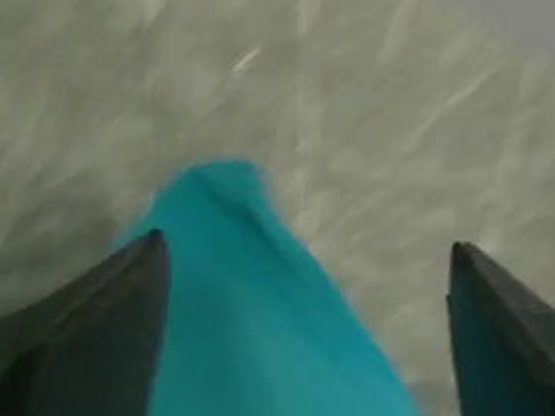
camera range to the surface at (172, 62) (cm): 37.8
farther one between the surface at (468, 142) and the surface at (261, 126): surface at (468, 142)
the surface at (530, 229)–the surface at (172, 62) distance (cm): 32.0
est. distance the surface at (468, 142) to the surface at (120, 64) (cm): 26.0
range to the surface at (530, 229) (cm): 57.2
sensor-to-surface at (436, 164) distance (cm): 50.2
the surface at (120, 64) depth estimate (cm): 36.0
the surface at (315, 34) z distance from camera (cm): 43.4
